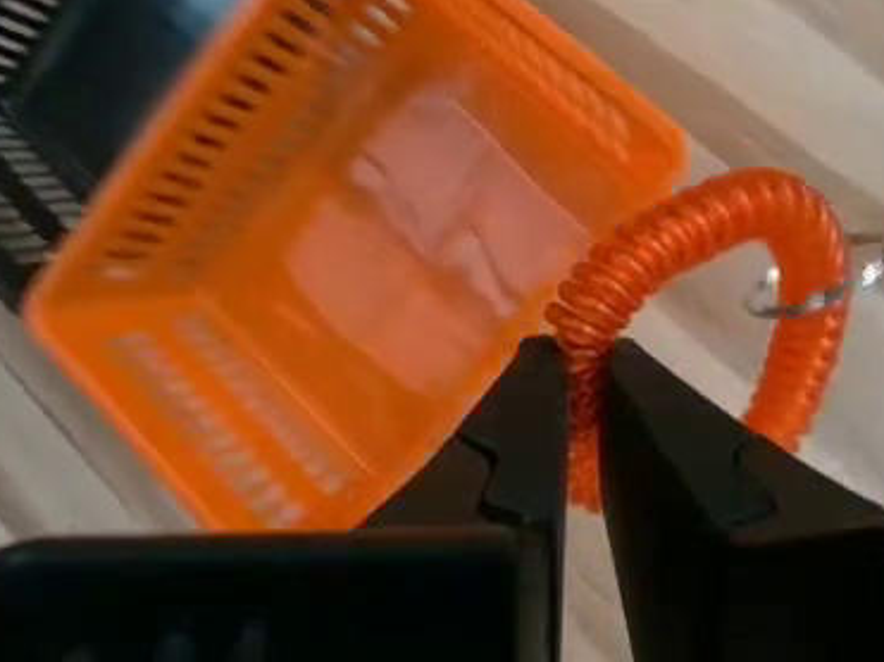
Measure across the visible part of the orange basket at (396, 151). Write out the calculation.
True size ~ 15.1 cm
Opposite edges: (151, 462), (523, 3)
Size in pixels = sqrt((523 - 151)**2 + (462 - 3)**2) = 591 px
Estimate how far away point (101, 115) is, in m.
0.269
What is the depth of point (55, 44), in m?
0.273
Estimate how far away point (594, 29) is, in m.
0.228
